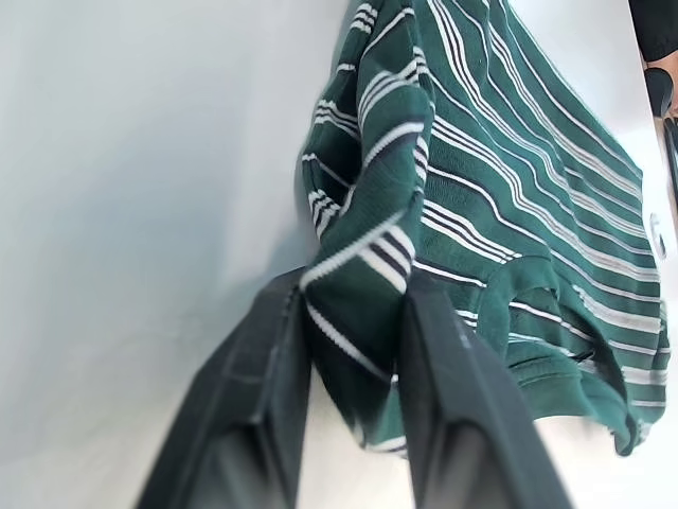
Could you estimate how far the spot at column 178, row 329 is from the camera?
About 3.4 in.
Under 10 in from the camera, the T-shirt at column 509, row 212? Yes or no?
Yes.
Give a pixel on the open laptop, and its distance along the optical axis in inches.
I can't answer that: there isn't an open laptop in the photo.
